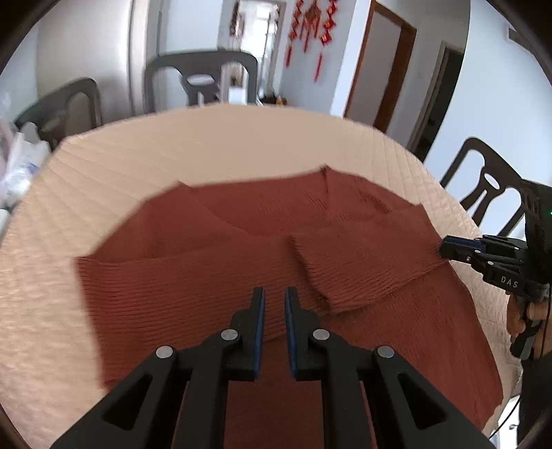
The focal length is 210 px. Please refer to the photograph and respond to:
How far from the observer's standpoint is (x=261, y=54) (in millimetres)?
2824

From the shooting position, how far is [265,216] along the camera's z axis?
0.749ft

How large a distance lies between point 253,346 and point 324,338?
0.028 meters

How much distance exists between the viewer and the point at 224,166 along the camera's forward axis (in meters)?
0.290

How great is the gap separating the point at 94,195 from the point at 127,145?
0.508 ft

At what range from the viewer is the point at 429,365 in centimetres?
12.7

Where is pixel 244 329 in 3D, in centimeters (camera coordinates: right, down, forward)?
(-1.2, 4.0, 8.5)

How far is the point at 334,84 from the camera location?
184.3 centimetres

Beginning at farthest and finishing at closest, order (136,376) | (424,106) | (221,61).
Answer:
(424,106)
(221,61)
(136,376)

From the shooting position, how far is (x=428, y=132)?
6.922 feet

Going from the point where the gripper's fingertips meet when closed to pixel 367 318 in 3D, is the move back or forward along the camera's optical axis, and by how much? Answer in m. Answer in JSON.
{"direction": "forward", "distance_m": 0.027}

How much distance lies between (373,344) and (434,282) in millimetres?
120

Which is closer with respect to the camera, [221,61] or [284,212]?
[284,212]

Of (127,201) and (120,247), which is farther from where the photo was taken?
(127,201)

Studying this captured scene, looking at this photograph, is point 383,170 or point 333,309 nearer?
point 333,309

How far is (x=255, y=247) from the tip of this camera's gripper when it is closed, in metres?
0.059

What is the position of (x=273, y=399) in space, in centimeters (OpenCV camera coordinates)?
(0.0, 10.5, 10.9)

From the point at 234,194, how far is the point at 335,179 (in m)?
0.142

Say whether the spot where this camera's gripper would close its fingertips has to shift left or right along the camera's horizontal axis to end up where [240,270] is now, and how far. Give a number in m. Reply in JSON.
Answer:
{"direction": "left", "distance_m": 0.025}

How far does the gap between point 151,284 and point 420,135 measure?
3358mm

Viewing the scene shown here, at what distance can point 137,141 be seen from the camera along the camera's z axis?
0.322 m

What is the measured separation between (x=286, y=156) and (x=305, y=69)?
280.1cm

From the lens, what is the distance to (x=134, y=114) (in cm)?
74.2

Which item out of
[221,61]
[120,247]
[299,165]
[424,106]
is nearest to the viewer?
[120,247]

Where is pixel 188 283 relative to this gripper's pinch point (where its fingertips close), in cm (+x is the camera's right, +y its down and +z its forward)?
(-6.2, 0.0, 1.7)

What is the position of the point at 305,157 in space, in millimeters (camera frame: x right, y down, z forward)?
(56, -136, 347)

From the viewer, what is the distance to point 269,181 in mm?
270
